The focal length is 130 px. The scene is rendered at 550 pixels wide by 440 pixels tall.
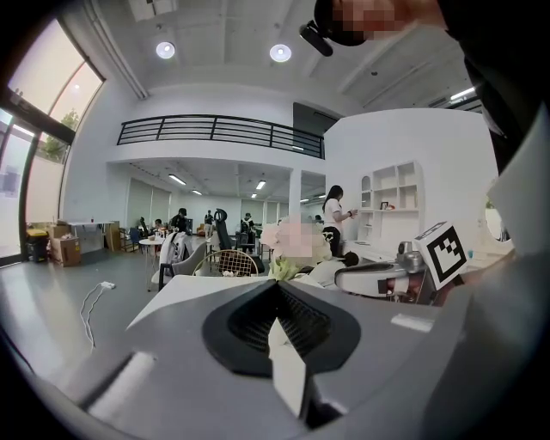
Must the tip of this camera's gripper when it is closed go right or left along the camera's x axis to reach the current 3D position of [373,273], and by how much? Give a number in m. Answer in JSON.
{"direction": "right", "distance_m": 0.118}

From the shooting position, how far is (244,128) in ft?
10.138

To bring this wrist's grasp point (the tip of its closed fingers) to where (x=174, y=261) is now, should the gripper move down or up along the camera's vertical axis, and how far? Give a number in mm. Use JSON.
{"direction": "down", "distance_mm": 365}

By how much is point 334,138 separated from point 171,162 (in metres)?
4.737

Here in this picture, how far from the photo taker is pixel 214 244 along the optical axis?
2163 mm

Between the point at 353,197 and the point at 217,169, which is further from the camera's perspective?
the point at 217,169

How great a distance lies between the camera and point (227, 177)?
4568 millimetres

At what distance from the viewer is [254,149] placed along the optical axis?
299.3 cm

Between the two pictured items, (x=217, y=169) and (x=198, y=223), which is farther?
(x=198, y=223)

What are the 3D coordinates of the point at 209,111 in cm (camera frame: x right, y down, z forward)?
(-183.6, -303.6, 285.2)

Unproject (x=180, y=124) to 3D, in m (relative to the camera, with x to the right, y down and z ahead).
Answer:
(-2.540, -2.566, 2.636)

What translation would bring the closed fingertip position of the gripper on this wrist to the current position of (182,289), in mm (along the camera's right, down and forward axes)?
(-421, 271, 364)

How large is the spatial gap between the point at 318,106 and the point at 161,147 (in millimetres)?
4982

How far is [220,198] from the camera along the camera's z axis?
6.351 m

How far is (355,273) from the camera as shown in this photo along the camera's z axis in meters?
0.151

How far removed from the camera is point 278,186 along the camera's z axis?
5522 millimetres

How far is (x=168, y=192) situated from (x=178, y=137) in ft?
14.159

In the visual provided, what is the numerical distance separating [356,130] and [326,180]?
1.492 meters

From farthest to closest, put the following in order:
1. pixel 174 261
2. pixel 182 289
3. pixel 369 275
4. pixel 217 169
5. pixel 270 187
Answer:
pixel 270 187 → pixel 217 169 → pixel 174 261 → pixel 182 289 → pixel 369 275

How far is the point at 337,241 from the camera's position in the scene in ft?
6.618

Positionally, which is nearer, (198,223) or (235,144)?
(235,144)

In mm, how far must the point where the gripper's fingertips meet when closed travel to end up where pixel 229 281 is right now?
642

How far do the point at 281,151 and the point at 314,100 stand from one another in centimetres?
263.7

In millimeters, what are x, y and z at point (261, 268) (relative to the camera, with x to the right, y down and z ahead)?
(-157, 656, 1607)

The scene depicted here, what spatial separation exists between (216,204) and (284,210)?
3.453 meters

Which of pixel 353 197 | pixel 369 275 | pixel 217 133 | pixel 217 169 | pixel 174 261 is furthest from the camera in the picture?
pixel 217 169

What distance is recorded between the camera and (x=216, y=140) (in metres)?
2.776
